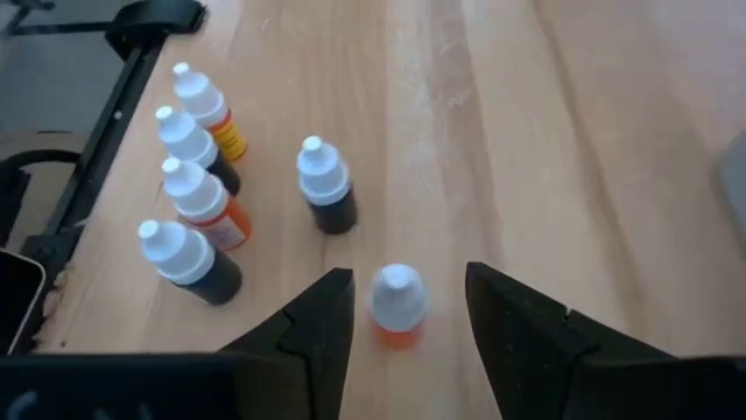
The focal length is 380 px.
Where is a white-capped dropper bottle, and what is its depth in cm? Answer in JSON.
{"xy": [184, 138], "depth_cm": 13.9}
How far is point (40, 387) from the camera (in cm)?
3.6
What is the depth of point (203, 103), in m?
0.154
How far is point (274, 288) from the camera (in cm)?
15.0
